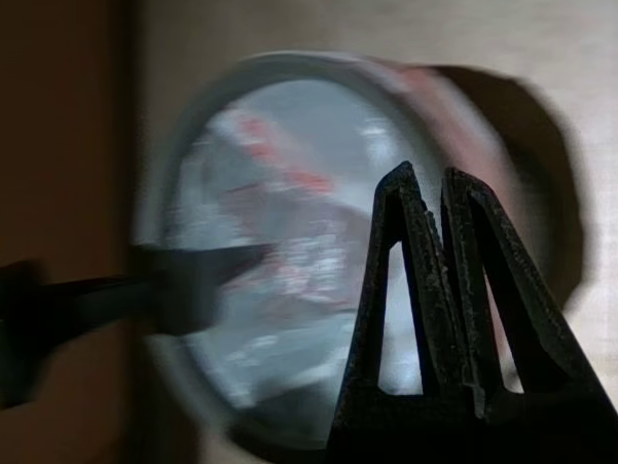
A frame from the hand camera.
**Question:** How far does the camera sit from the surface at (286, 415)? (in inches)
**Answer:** 18.1 in.

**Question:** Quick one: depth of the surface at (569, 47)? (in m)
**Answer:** 0.568 m.

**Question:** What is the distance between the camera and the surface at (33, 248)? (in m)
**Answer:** 0.855 m.

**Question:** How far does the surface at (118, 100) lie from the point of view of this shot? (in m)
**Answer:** 0.937 m.

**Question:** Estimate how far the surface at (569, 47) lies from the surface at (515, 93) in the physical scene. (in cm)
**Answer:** 6.3 cm.

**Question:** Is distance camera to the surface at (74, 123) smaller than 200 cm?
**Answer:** Yes.

